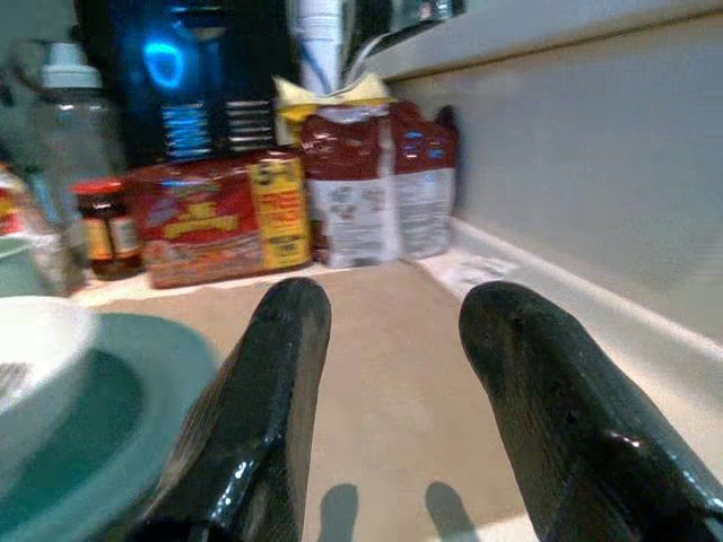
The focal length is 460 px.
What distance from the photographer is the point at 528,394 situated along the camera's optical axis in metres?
0.074

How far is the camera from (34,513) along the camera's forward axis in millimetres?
181

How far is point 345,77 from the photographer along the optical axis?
2.240 feet

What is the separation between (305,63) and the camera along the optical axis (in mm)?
651

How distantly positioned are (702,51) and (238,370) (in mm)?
274

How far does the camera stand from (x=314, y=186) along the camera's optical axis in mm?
473

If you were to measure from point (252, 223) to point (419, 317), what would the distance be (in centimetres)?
20.6

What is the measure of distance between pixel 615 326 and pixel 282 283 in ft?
0.902

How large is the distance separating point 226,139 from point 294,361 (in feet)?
2.054

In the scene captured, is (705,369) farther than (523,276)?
No

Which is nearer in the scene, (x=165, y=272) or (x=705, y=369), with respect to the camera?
(x=705, y=369)

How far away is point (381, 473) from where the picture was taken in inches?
8.48

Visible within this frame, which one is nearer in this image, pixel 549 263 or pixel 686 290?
pixel 686 290

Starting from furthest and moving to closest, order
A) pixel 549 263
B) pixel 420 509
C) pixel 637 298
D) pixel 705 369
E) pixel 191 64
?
pixel 191 64
pixel 549 263
pixel 637 298
pixel 705 369
pixel 420 509

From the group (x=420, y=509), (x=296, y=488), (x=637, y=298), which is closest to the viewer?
(x=296, y=488)

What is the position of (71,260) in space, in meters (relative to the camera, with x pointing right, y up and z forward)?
(-0.302, 0.005, 0.477)

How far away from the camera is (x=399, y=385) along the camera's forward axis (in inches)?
11.02

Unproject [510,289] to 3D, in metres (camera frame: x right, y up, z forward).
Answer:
(0.029, -0.005, 0.092)

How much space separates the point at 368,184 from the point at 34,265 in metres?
0.297

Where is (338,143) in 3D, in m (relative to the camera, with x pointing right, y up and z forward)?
(-0.024, 0.121, 0.462)

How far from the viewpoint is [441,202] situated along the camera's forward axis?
1.615ft

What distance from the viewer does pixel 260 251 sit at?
0.478 meters

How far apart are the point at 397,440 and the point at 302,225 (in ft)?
0.960
